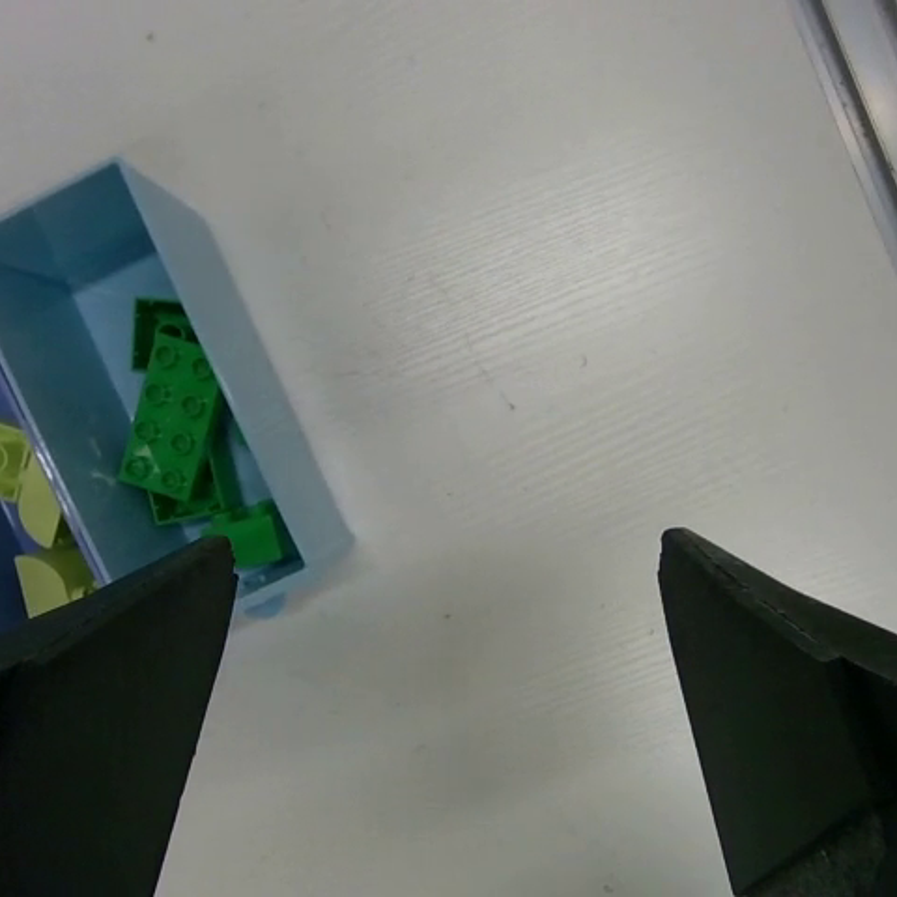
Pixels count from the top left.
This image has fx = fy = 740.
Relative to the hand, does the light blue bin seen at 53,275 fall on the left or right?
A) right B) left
B
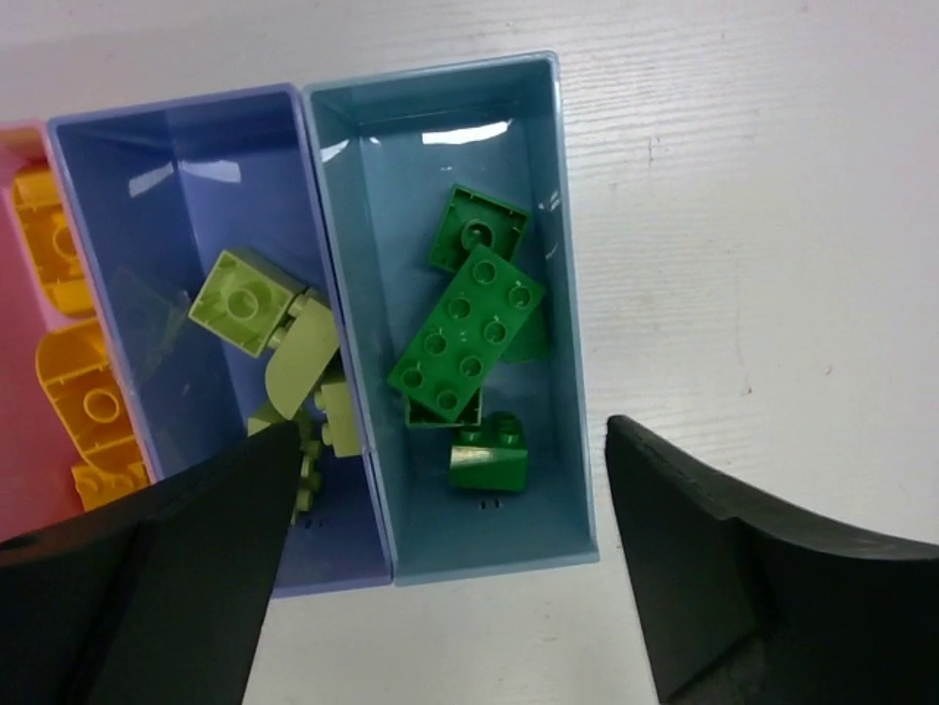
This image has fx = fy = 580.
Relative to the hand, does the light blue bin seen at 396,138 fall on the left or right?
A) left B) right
A
